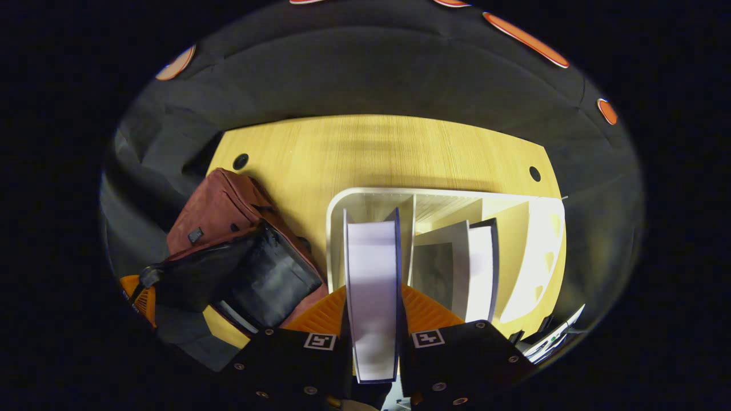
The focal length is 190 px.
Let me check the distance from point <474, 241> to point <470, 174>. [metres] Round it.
~0.33 m
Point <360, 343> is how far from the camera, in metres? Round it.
Around 0.10 m.
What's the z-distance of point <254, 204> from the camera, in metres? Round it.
About 0.26 m.
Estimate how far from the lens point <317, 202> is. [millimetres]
374 mm or so.
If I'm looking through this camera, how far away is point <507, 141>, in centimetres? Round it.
Approximately 39 cm.
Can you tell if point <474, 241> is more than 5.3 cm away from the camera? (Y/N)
Y.
